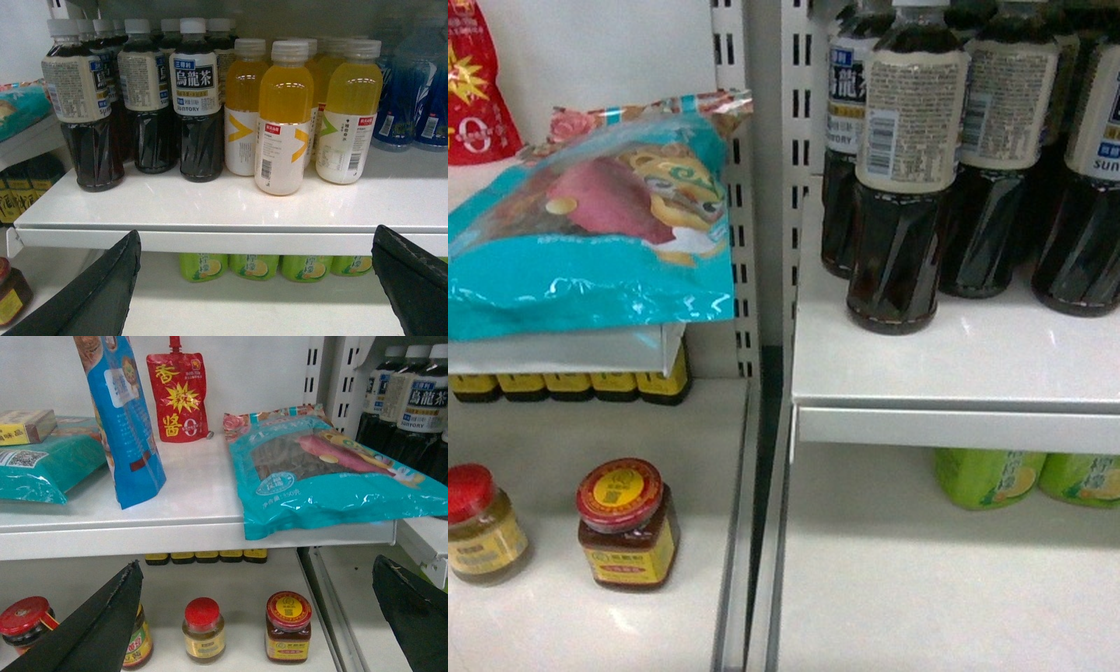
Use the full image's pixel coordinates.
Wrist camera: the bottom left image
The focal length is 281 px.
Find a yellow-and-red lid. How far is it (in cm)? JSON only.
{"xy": [287, 625], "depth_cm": 41.4}
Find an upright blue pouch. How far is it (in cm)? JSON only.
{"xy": [122, 420], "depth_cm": 27.6}
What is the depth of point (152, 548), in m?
0.294
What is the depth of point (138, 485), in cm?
31.0
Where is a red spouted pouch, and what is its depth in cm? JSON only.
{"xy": [176, 395], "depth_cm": 50.1}
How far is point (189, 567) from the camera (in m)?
0.682
